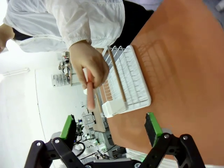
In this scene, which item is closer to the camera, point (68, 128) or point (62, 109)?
point (68, 128)

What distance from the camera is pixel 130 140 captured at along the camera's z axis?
820 millimetres

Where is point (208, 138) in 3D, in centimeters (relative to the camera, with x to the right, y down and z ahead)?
(30.2, 16.4, 29.1)

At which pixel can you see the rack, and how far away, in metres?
[131,80], 0.680 metres

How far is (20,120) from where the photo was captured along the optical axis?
3.915 m

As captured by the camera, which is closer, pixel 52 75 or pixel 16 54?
pixel 16 54

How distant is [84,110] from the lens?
201.40 inches

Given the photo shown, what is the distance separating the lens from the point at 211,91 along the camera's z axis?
279 millimetres

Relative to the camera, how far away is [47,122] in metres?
4.354

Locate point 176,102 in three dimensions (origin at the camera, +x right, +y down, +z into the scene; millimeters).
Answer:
(231, 61, 420)

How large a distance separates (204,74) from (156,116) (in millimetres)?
299

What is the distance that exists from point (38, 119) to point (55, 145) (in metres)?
5.169

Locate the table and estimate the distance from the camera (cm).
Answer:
[182,63], 36.5 cm

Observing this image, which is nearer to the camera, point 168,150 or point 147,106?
point 168,150

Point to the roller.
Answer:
(90, 94)

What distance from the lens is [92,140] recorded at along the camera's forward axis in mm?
2806

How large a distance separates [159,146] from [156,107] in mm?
469

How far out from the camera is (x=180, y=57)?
1.213ft

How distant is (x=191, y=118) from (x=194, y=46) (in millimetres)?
234

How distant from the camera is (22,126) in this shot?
3.877m
